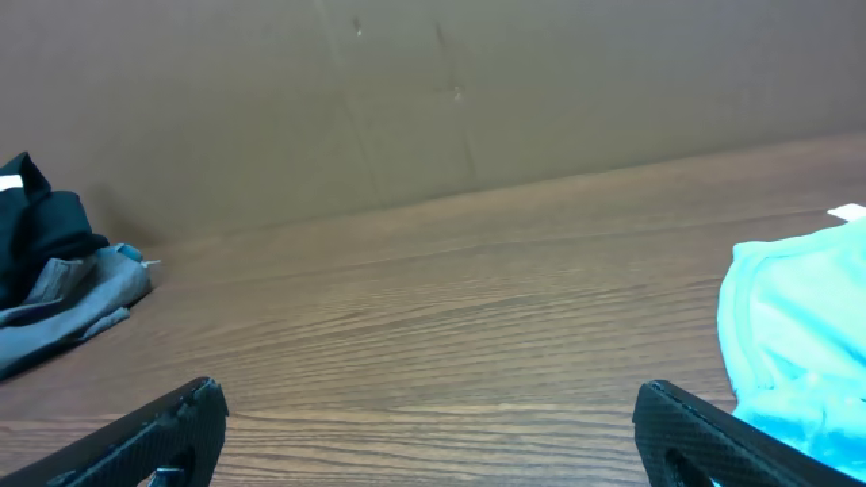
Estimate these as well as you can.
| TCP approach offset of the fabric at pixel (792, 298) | 0.200 m |
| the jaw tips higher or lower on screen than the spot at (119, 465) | Higher |
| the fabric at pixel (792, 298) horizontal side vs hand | Right |
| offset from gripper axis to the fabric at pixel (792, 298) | Right 0.262 m, then down 0.097 m |
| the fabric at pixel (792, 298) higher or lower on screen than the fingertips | Higher |
